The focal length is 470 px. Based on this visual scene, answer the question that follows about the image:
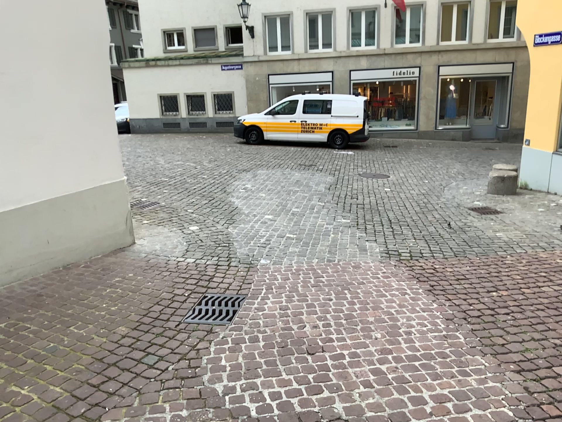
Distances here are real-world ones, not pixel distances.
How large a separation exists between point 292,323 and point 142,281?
1611 mm

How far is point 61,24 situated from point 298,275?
128 inches

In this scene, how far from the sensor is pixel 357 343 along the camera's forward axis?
318 centimetres

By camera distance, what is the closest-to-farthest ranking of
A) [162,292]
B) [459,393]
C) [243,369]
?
[459,393], [243,369], [162,292]

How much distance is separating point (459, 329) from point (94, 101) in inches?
157

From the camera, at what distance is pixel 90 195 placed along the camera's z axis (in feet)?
15.4

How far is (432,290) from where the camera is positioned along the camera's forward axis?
164 inches

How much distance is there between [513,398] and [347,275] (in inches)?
84.3

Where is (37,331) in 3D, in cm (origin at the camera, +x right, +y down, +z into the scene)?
(-170, 86, 331)

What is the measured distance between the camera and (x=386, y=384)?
267 centimetres

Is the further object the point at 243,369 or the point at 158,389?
the point at 243,369

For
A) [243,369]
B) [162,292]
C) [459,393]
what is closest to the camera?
[459,393]

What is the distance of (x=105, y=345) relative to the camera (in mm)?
3166

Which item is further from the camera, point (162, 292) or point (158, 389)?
point (162, 292)

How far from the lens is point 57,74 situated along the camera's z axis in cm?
433

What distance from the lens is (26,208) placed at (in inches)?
162

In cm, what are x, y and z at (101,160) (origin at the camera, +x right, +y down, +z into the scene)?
(-181, -52, 482)

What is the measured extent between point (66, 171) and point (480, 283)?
4.06 meters

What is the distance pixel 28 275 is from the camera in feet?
13.9

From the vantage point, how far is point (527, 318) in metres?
3.56

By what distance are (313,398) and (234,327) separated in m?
1.05

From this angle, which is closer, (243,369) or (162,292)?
(243,369)

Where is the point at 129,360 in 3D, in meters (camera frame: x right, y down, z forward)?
(-0.94, 0.95, 2.98)
